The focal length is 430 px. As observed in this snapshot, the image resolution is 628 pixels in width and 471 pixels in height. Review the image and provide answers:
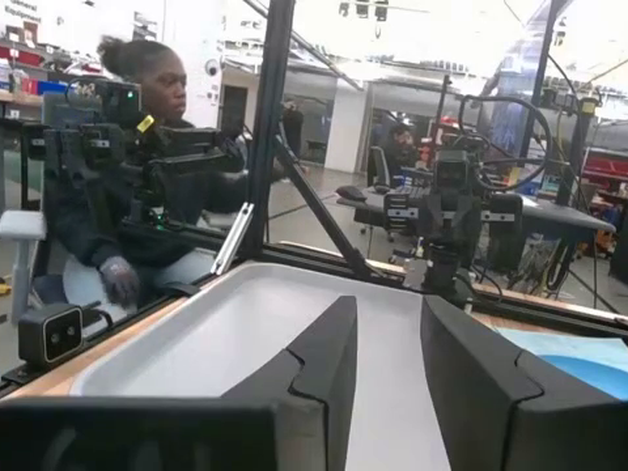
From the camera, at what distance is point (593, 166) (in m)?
4.528

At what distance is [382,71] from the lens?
4733 millimetres

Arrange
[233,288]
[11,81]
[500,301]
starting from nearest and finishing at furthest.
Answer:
1. [233,288]
2. [500,301]
3. [11,81]

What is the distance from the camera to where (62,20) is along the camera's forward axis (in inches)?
150.60

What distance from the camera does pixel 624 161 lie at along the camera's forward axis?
4375mm

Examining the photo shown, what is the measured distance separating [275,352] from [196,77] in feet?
12.395

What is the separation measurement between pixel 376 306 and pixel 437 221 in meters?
0.194

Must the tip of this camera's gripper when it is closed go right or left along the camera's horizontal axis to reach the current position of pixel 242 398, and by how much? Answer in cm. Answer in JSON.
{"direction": "left", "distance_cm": 2.9}

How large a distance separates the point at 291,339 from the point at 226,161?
0.453 m

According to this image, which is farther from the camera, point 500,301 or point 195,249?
point 195,249

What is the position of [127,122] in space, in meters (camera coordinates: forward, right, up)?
(0.784, -0.329, 0.201)

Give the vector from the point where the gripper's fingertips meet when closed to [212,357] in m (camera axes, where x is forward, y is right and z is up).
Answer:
(0.367, -0.129, -0.114)

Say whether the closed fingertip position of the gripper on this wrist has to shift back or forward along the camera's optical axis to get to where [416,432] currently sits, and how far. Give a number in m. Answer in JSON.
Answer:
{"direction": "forward", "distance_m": 0.286}

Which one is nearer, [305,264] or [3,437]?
[3,437]

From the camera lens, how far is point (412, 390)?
46.2 centimetres

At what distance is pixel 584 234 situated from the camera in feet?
3.693

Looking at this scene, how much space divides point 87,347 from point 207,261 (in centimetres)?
41.3

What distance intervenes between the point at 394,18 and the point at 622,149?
9.347 feet

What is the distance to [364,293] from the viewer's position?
27.85 inches

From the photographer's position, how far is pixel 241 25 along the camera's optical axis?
4550 mm

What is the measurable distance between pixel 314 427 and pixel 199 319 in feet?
1.718

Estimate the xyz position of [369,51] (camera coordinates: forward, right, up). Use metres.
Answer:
(4.733, 0.626, 2.050)

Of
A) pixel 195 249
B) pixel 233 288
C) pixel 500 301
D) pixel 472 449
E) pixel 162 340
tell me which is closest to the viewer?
pixel 472 449

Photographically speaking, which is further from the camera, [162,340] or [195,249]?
[195,249]

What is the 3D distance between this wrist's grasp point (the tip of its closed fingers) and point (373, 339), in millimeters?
479

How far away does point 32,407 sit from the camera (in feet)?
0.123

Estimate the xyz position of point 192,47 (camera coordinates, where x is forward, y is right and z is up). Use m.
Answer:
(3.767, -1.035, 1.617)
